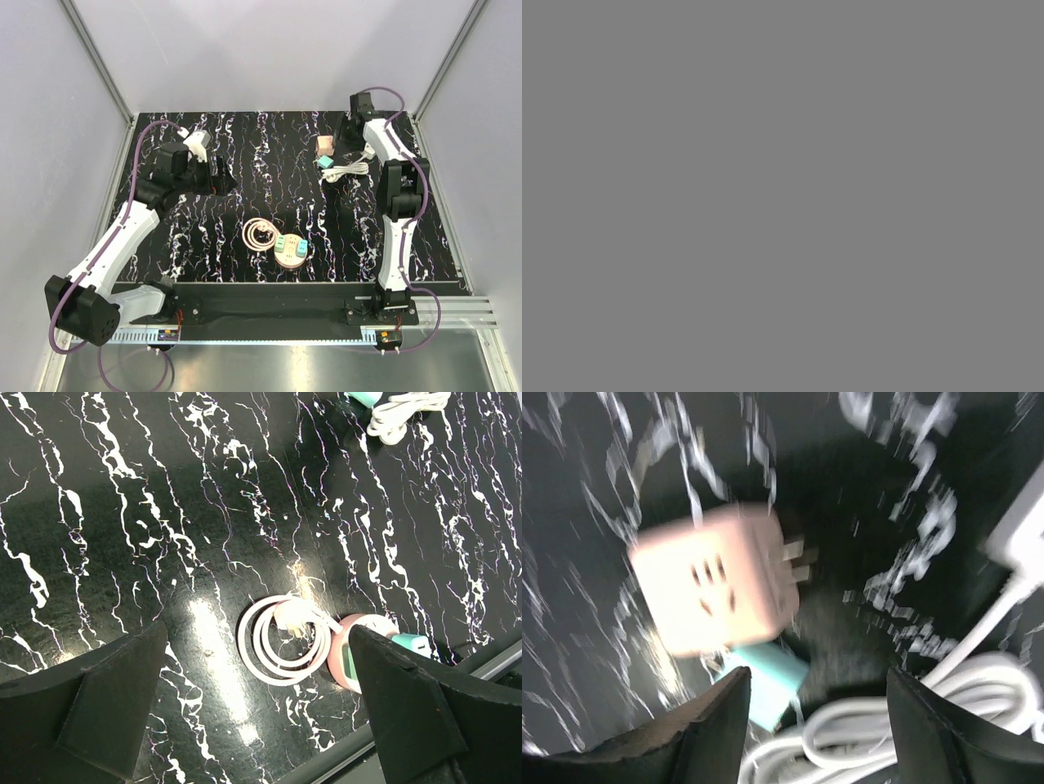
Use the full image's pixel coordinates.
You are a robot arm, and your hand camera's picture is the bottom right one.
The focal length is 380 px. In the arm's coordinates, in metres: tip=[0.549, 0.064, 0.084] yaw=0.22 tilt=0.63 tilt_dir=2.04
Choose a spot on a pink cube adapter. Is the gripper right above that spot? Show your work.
Pink cube adapter: pixel (718, 579)
Spot straight below the gripper: (840, 627)
Offset right in the image ~ -0.045 m
Offset up in the image ~ 0.036 m
Image right, in the arm's axes = (cos(yaw), sin(yaw)) = (cos(0.22), sin(0.22)) = (0.976, 0.218)
Image up, in the arm's axes = (-sin(yaw), cos(yaw)) = (-0.218, 0.976)
Move = offset right * image right + offset up * image up = -0.045 * (0.976, 0.218) + 0.036 * (-0.218, 0.976) = (-0.052, 0.025) m
New position = tip + move = (0.549, 0.064) + (-0.052, 0.025) = (0.497, 0.089) m
Length of the move = sqrt((-0.052)**2 + 0.025**2) = 0.058 m
Lined up (within 0.02 m)? 0.058 >= 0.02, so no
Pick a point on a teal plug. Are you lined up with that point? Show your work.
Teal plug: pixel (766, 684)
Spot straight below the gripper: (840, 627)
Offset right in the image ~ -0.038 m
Offset up in the image ~ -0.026 m
Image right, in the arm's axes = (cos(yaw), sin(yaw)) = (cos(0.22), sin(0.22)) = (0.976, 0.218)
Image up, in the arm's axes = (-sin(yaw), cos(yaw)) = (-0.218, 0.976)
Move = offset right * image right + offset up * image up = -0.038 * (0.976, 0.218) + (-0.026) * (-0.218, 0.976) = (-0.031, -0.034) m
New position = tip + move = (0.549, 0.064) + (-0.031, -0.034) = (0.518, 0.030) m
Length of the move = sqrt((-0.031)**2 + (-0.034)**2) = 0.046 m
Lined up (within 0.02 m)? 0.046 >= 0.02, so no
